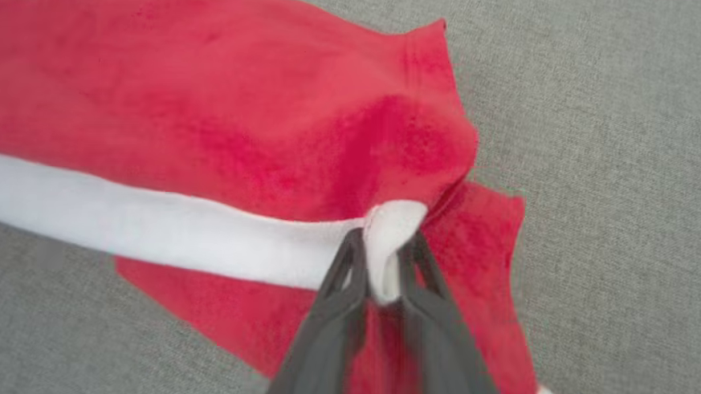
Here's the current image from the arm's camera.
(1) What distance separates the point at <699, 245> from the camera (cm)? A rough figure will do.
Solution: Roughly 13 centimeters
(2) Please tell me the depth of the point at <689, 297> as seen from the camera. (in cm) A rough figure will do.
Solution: Roughly 13 centimeters
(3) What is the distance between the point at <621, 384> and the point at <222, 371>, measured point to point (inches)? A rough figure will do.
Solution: Roughly 5 inches
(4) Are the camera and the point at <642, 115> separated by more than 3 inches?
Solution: Yes
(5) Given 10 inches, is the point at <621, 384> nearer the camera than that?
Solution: Yes
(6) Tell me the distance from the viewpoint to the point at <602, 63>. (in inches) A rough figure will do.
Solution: Roughly 7 inches
